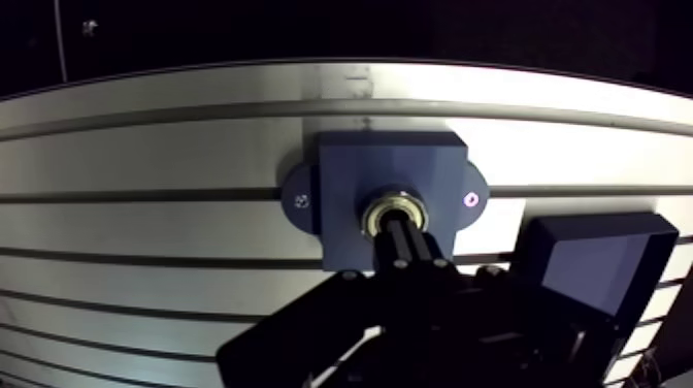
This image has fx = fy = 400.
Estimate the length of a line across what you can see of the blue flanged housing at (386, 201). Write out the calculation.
True size ≈ 11.8 cm
Opposite edges: (281, 201), (487, 201)
Size in the image = 487 - 281 = 206 px
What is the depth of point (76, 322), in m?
0.28
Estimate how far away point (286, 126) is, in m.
0.21
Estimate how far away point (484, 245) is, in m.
0.24
